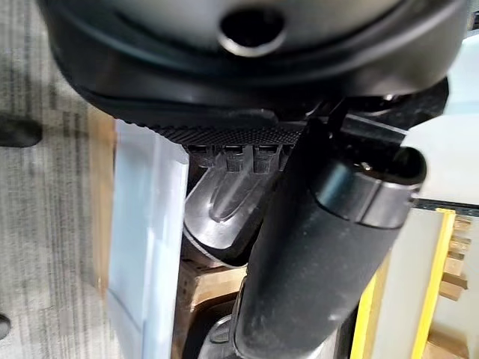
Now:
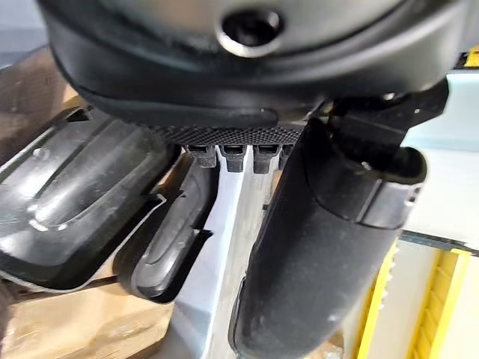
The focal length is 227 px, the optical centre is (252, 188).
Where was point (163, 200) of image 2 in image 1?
hidden
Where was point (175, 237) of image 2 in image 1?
hidden
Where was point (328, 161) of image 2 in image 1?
on the gripper
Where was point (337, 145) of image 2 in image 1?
on the gripper
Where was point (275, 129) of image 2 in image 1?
on the gripper
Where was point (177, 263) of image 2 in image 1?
hidden
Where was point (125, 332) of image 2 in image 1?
hidden
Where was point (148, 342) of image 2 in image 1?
hidden
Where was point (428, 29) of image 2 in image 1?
on the gripper
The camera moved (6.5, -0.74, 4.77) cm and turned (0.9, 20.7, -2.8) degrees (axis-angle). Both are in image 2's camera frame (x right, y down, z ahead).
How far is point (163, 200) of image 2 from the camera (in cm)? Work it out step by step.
Same point in image 1: hidden, so can't triangulate
Estimated depth ≈ 34.8 cm
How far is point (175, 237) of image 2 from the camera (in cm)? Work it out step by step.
Same point in image 1: hidden, so can't triangulate
Estimated depth ≈ 38.6 cm
